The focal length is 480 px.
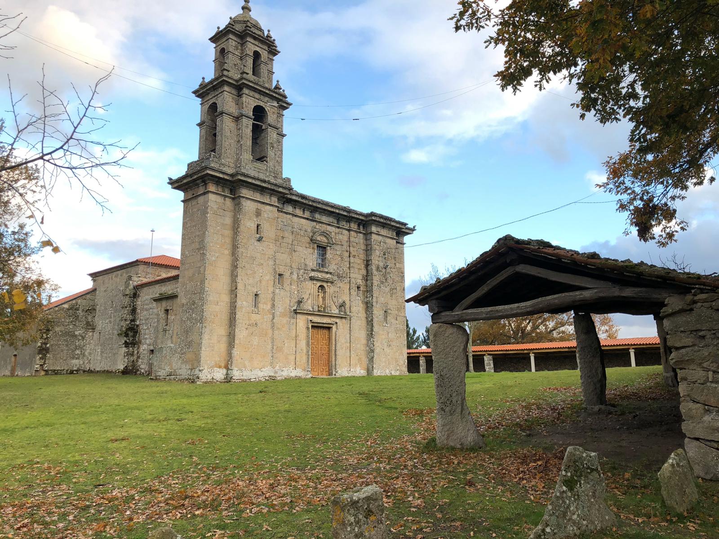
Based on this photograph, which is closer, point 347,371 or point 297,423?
point 297,423

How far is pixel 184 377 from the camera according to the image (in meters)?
21.8

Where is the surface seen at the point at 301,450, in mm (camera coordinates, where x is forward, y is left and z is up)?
(9453, 1145, -3568)

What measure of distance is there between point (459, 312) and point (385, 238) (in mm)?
21532

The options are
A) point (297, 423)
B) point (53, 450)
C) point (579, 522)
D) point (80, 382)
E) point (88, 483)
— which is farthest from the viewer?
point (80, 382)

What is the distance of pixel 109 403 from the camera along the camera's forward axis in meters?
15.3

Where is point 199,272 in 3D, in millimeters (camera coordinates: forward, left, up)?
(22375, 7441, -136)

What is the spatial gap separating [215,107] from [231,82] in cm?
187

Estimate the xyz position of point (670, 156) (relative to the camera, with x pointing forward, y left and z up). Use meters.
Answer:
(10.50, -6.80, 2.47)

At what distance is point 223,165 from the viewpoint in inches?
943

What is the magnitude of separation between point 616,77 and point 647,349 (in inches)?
890

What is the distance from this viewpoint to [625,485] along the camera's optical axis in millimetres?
6605

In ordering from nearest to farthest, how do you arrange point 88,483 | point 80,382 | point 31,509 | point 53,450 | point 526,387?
1. point 31,509
2. point 88,483
3. point 53,450
4. point 526,387
5. point 80,382

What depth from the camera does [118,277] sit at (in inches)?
1330

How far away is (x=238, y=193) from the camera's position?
23469mm

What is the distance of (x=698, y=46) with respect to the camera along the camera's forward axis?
8.35 meters

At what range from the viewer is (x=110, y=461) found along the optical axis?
880 centimetres

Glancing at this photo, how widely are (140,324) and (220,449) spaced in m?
23.6

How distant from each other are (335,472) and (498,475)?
259cm

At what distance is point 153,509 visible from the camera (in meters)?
6.35

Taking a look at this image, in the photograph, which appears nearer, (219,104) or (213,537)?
(213,537)

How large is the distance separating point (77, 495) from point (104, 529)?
1.64m
